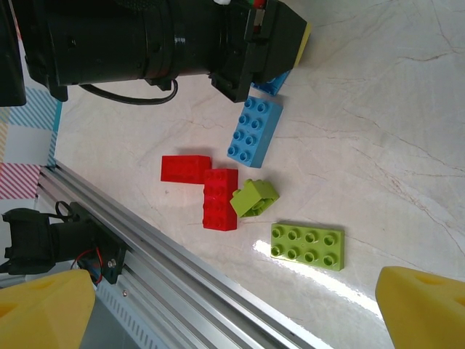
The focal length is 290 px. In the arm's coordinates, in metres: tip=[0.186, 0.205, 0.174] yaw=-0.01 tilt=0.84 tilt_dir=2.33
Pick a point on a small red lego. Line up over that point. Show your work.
Small red lego: at (220, 217)
Going straight down, the gripper lands at: (363, 236)
Gap right in the picture ~ -0.132 m
Gap up in the picture ~ 0.014 m
Picture right, in the arm's axes = (cos(yaw), sin(yaw)) = (cos(-0.01), sin(-0.01)) = (1.000, -0.010)
Picture up, in the arm's axes = (-sin(yaw), cos(yaw)) = (0.010, 1.000)
Move = gap right * picture right + gap up * picture up = -0.132 * (1.000, -0.010) + 0.014 * (0.010, 1.000) = (-0.132, 0.015) m
Goal = tip + move = (0.186, 0.205) + (-0.132, 0.015) = (0.054, 0.220) m
Distance to move = sqrt((-0.132)**2 + 0.015**2) = 0.133 m
Already lined up (within 0.02 m)? 0.133 >= 0.02, so no
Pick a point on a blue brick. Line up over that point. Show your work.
Blue brick: at (260, 115)
Going straight down, the gripper lands at: (363, 236)
Gap right in the picture ~ -0.080 m
Gap up in the picture ~ 0.109 m
Picture right, in the arm's axes = (cos(yaw), sin(yaw)) = (cos(-0.01), sin(-0.01)) = (1.000, -0.010)
Picture up, in the arm's axes = (-sin(yaw), cos(yaw)) = (0.010, 1.000)
Move = gap right * picture right + gap up * picture up = -0.080 * (1.000, -0.010) + 0.109 * (0.010, 1.000) = (-0.079, 0.110) m
Goal = tip + move = (0.186, 0.205) + (-0.079, 0.110) = (0.107, 0.315) m
Distance to move = sqrt((-0.079)**2 + 0.110**2) = 0.135 m
Already lined up (within 0.02 m)? 0.135 >= 0.02, so no
